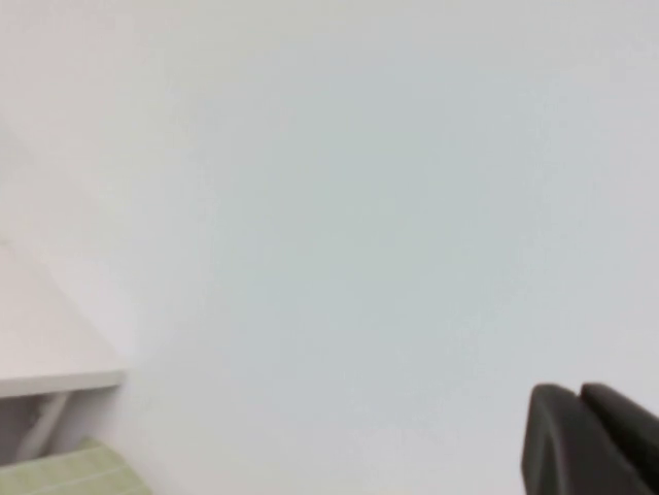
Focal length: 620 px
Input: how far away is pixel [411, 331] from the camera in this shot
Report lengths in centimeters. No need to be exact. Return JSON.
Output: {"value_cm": 81}
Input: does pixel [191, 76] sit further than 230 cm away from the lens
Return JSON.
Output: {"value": false}
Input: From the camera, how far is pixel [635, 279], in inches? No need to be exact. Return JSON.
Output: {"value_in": 27}
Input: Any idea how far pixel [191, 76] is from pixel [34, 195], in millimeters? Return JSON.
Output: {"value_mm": 435}
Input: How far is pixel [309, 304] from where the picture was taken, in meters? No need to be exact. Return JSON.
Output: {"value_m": 0.89}
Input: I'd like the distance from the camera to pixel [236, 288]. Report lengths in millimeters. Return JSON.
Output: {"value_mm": 956}
